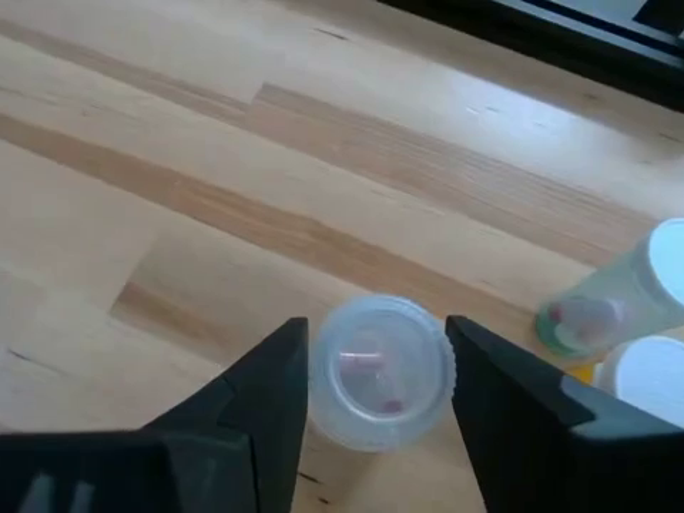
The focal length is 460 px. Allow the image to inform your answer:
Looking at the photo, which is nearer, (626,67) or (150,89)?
(150,89)

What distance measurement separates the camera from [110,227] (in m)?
0.162

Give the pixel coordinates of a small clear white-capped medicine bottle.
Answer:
(379, 372)

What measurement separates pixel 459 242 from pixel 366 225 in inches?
1.39

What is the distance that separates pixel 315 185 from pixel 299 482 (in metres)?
0.103

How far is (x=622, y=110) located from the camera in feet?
0.681

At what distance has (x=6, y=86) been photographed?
0.594 ft

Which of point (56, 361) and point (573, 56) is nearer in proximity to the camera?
point (56, 361)

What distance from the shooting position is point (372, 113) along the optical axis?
19.3 centimetres

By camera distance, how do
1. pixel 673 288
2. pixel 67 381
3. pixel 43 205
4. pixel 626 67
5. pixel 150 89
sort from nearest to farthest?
pixel 673 288
pixel 67 381
pixel 43 205
pixel 150 89
pixel 626 67

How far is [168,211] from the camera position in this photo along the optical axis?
0.167 m

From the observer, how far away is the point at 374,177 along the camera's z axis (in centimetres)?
18.1

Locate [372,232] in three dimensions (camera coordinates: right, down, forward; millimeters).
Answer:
(11, -9, 171)

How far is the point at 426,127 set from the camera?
0.631 feet

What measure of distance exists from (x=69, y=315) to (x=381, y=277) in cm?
10.5

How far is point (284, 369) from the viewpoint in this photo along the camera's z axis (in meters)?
0.077

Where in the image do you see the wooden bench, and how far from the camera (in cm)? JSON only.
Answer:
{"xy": [131, 214], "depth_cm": 16.5}

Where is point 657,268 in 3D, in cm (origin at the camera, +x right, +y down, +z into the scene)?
(7.5, 0.3, 10.8)
